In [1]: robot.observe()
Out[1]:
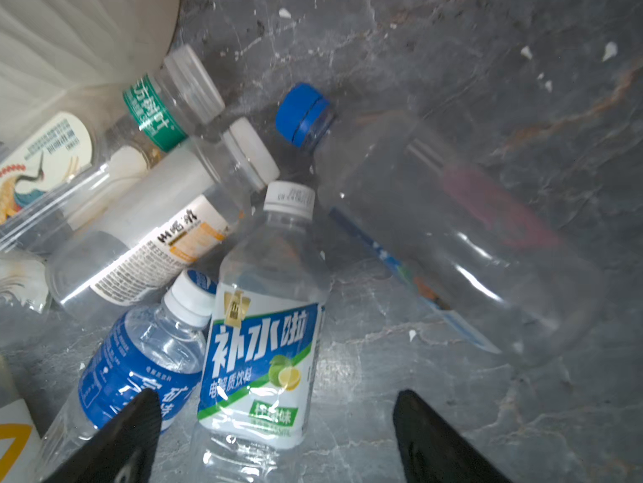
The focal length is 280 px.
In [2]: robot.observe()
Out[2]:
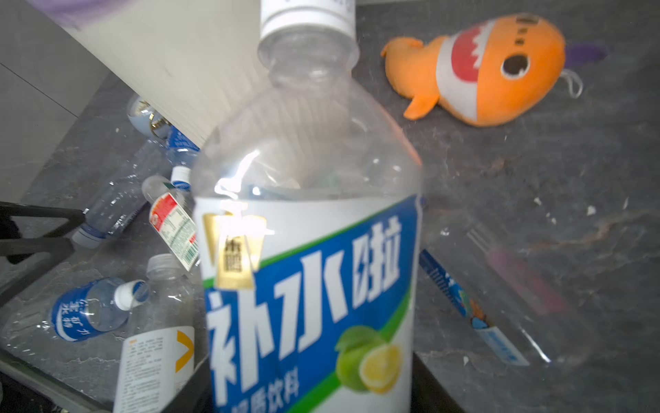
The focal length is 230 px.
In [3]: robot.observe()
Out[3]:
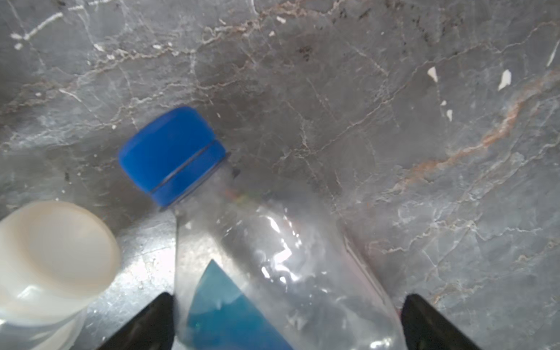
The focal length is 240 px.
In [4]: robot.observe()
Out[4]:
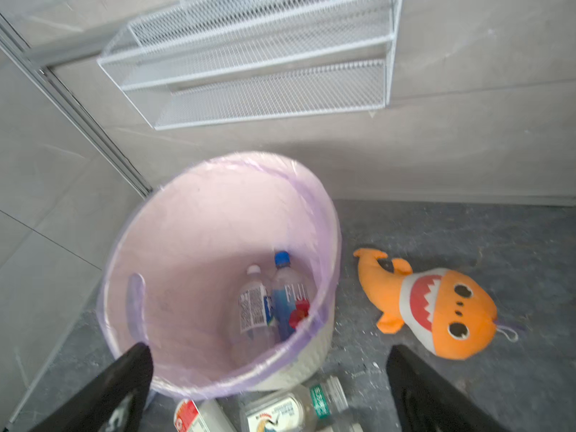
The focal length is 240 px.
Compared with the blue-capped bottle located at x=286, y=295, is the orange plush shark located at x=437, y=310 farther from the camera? no
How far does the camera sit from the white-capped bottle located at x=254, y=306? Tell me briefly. The camera is separated from the white-capped bottle located at x=254, y=306 by 17.5 inches.
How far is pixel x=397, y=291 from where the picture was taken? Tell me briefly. In this image, the depth of pixel x=397, y=291 is roughly 16.3 inches.
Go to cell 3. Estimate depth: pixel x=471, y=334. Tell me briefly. Seen from the camera, pixel x=471, y=334 lies at a depth of 6.9 inches.
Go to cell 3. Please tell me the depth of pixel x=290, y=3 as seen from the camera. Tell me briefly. From the lens, pixel x=290, y=3 is about 4.4 inches away.
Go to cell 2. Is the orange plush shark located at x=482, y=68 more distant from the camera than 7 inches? yes
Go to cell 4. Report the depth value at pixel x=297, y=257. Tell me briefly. Pixel x=297, y=257 appears at a camera distance of 19.0 inches.
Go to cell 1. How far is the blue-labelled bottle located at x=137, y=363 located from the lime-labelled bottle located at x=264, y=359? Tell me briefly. Straight-line distance, the blue-labelled bottle located at x=137, y=363 to the lime-labelled bottle located at x=264, y=359: 2.7 inches.
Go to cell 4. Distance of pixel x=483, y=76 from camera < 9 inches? no
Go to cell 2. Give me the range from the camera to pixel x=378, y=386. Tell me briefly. From the lens, pixel x=378, y=386 is about 2.1 inches away.
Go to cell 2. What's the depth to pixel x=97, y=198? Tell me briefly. Relative to the camera, pixel x=97, y=198 sits at a depth of 13.7 inches.
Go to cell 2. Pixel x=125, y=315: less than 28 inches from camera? yes
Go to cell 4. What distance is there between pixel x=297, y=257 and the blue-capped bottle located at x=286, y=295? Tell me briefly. The estimated distance from the blue-capped bottle located at x=286, y=295 to pixel x=297, y=257 is 2.8 inches.
